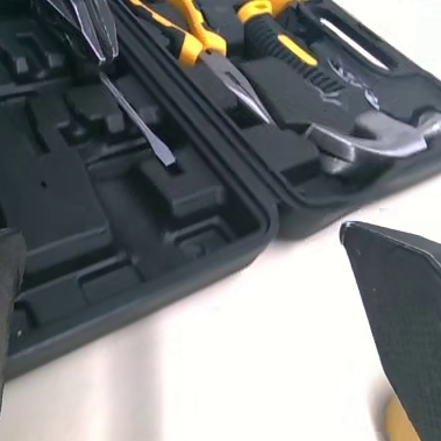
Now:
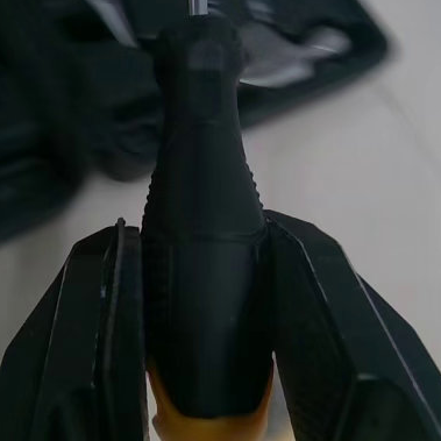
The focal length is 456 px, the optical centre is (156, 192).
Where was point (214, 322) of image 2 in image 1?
moved
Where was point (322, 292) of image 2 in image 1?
on the gripper
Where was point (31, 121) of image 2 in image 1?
[216, 185]
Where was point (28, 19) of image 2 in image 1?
[197, 109]
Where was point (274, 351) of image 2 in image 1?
on the gripper
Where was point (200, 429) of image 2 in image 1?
moved
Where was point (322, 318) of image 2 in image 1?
on the gripper
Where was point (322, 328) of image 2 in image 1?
on the gripper
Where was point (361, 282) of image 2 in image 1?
on the gripper
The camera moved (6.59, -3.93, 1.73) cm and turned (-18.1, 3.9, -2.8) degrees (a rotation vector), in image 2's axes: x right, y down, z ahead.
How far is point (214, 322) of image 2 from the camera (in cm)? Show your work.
Same point in image 1: it moved, so can't triangulate
Depth ≈ 7.4 cm
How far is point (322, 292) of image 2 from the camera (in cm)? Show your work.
Same point in image 1: it moves with the camera, so can't triangulate
Depth ≈ 6.4 cm
